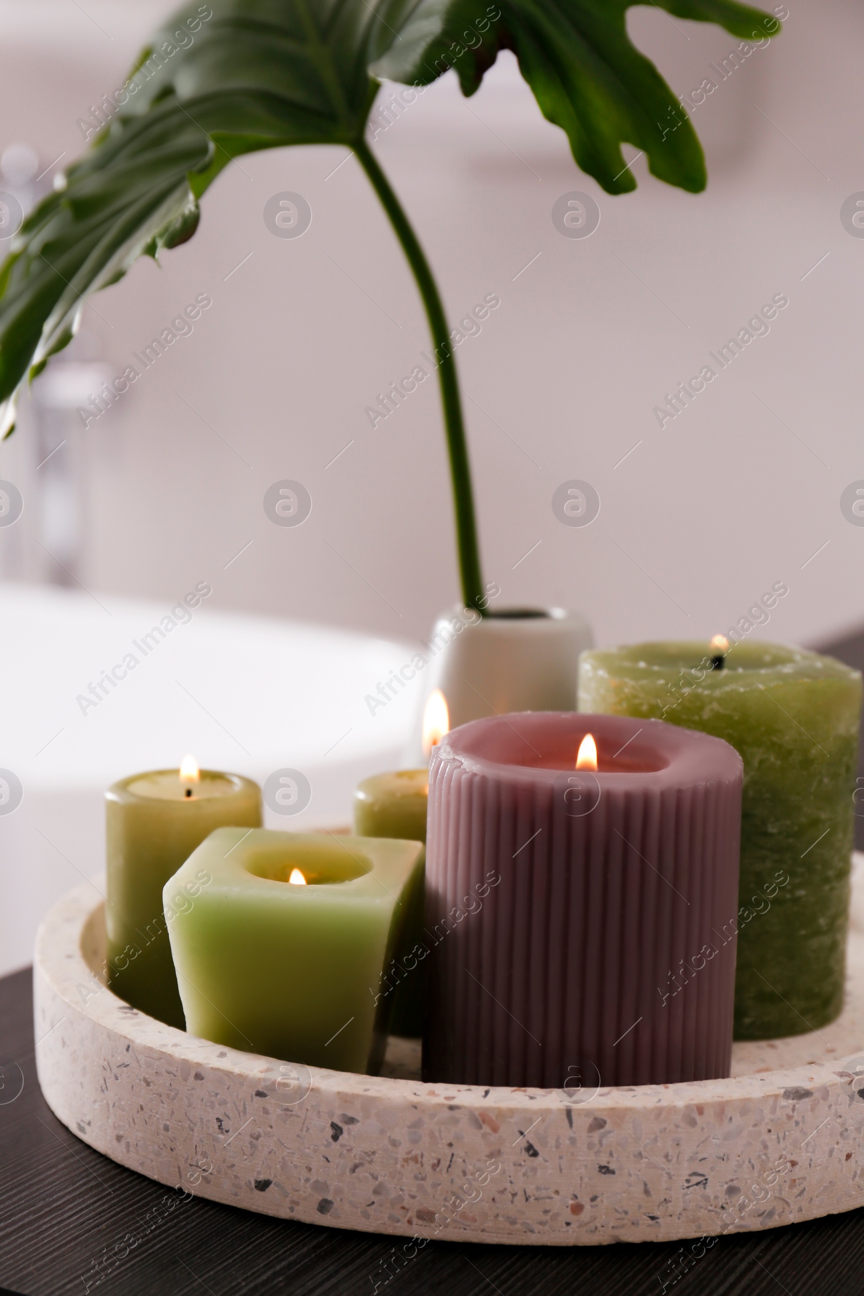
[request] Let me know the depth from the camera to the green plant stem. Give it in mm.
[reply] 507
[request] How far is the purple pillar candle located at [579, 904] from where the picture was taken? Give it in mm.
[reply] 402
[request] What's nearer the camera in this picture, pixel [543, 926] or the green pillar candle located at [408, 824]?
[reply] pixel [543, 926]
